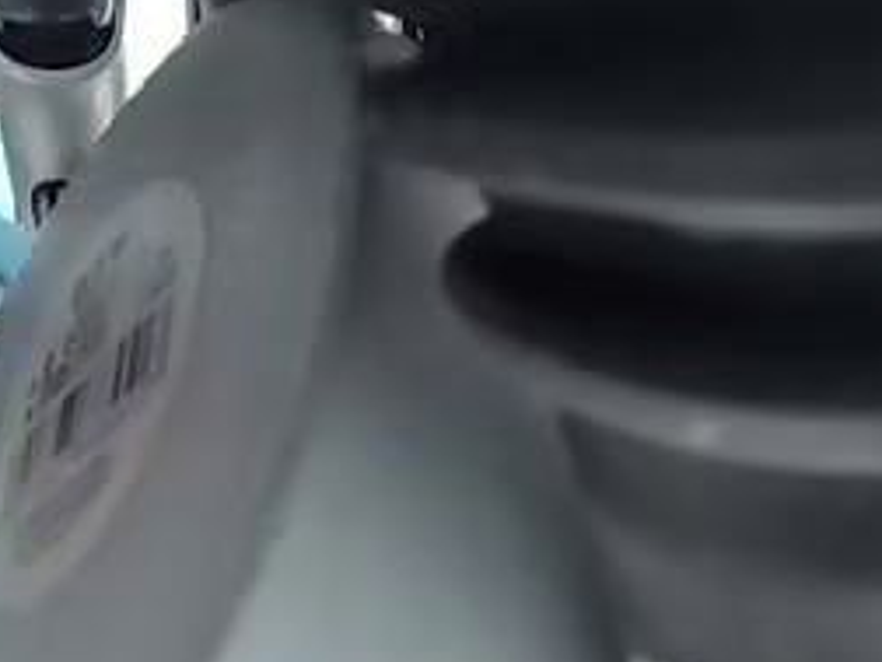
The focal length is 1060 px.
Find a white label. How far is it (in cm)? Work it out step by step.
Position in the image: (110, 334)
Edge pixels: (15, 602), (168, 181)
Size in pixels = √((168 − 15)² + (602 − 181)²) = 448 px
True size ≈ 4.2 cm
Depth = focal length × true size ÷ size in pixels = 1060 × 4.2 ÷ 448 = 9.9 cm
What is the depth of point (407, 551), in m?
0.073
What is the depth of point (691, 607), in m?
0.064
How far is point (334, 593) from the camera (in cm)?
7.1
